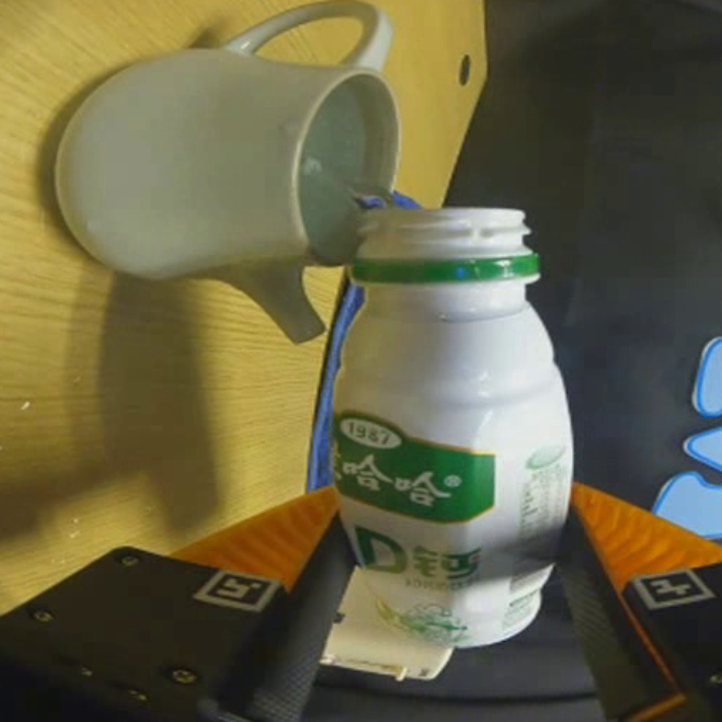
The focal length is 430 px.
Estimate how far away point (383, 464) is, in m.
0.090
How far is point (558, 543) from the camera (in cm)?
11.2
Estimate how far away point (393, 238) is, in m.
0.085
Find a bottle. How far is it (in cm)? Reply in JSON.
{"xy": [453, 452], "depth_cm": 8.5}
